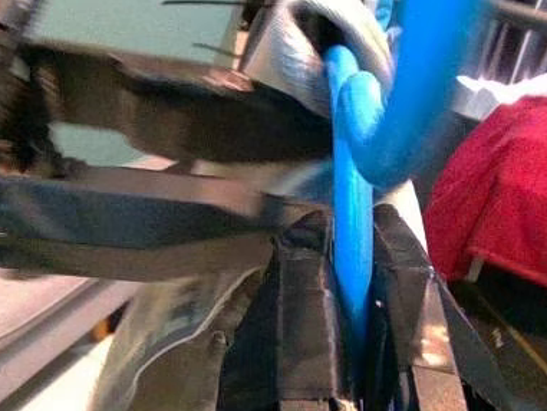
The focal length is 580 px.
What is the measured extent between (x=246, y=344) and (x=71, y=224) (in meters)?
0.056

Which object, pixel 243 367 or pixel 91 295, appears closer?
pixel 243 367

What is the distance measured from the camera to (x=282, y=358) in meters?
0.067

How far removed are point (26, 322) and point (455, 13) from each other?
89.3cm

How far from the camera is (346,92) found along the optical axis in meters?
0.080

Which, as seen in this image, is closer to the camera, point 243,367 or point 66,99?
point 243,367

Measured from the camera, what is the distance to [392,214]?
90 millimetres

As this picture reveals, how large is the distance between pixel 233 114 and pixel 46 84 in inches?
2.02

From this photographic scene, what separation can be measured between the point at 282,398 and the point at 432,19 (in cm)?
4.5

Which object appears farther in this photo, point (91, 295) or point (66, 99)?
point (91, 295)

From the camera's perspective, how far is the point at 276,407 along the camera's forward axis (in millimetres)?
64

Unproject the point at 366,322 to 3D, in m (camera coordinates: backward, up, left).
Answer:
(-0.078, -0.015, -0.012)

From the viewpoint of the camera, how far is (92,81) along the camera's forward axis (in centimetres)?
14.4

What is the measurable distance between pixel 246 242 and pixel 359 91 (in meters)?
0.045

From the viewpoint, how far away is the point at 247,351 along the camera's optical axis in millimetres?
72

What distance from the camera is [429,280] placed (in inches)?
2.99

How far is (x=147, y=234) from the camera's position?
0.370ft

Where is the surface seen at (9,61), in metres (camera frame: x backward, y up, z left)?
(-0.128, 0.032, 0.059)

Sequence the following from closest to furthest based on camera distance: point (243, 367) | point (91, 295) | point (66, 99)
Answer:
point (243, 367) < point (66, 99) < point (91, 295)

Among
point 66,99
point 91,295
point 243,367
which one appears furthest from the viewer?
point 91,295

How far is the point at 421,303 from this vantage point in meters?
0.073

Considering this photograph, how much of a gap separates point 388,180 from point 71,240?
0.072m

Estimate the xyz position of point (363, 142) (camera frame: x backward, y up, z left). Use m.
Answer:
(-0.068, 0.007, -0.011)
